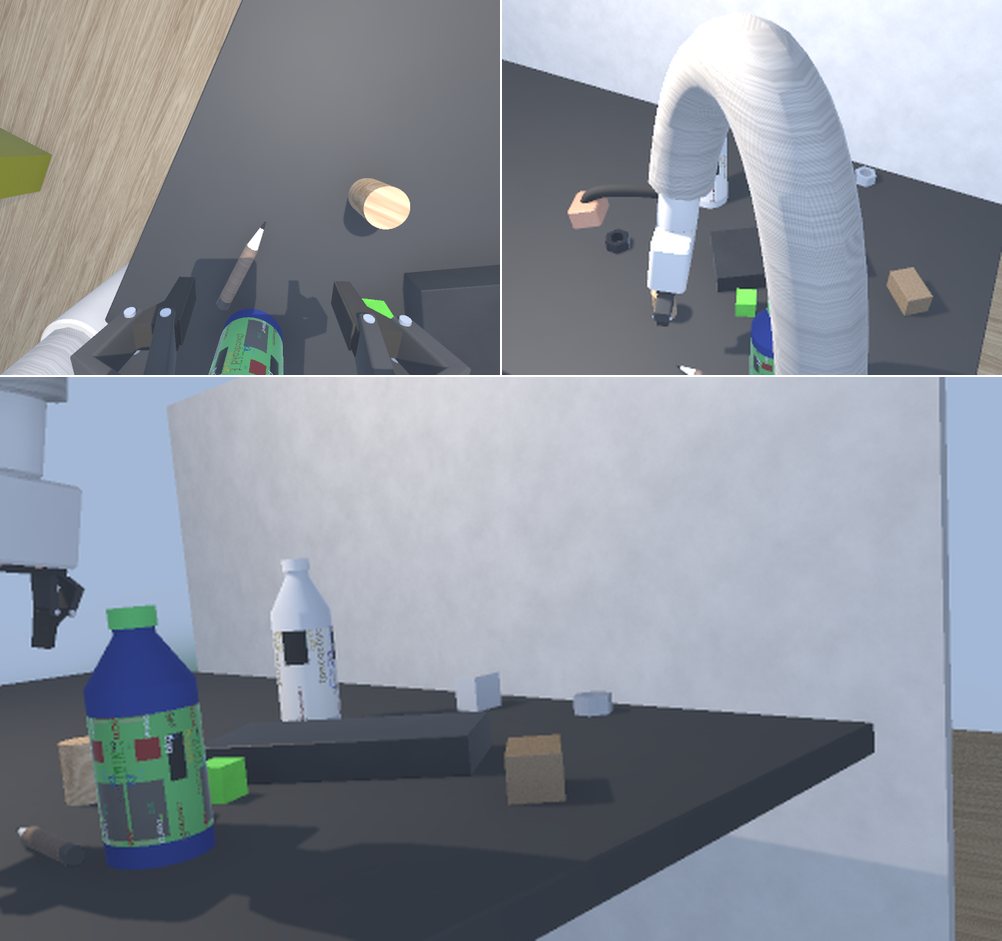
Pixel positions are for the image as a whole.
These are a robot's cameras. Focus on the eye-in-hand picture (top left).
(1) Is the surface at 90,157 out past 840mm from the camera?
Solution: yes
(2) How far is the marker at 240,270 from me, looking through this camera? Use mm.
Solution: 276mm
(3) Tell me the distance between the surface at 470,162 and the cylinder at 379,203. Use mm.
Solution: 113mm
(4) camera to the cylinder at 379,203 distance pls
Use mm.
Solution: 212mm
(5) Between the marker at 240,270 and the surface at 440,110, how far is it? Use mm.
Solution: 244mm
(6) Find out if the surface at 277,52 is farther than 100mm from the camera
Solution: yes
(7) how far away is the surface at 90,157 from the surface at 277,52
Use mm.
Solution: 1320mm
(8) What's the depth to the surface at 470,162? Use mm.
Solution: 246mm
